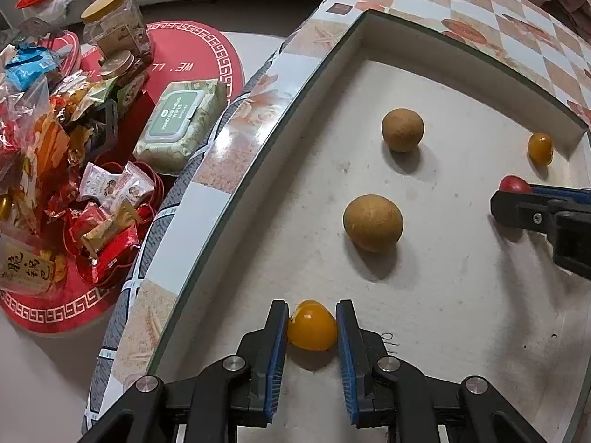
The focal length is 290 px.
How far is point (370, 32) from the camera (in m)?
0.181
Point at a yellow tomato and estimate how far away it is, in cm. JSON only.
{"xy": [311, 325], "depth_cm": 10.9}
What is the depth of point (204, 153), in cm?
16.8
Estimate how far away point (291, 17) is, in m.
1.002
